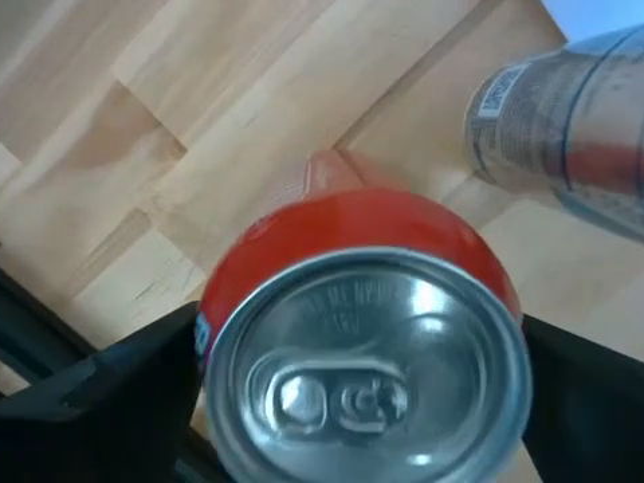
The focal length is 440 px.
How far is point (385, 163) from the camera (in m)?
0.180
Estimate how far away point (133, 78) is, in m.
0.172
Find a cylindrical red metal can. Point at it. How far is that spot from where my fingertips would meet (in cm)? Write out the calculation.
Where the fingertips would meet: pixel (347, 321), depth ≈ 11.0 cm
Cylindrical red metal can: pixel (361, 342), depth ≈ 7.3 cm
Forward = object depth − fingertip depth = 7.3 − 11.0 = -3.7 cm
Right of the fingertips ≈ -0.1 cm
Down from the fingertips ≈ -0.3 cm
Total distance = √(forward² + right² + down²) = √((-3.7)² + (-0.1)² + (-0.3)²) = 3.7 cm
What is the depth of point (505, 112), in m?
0.133
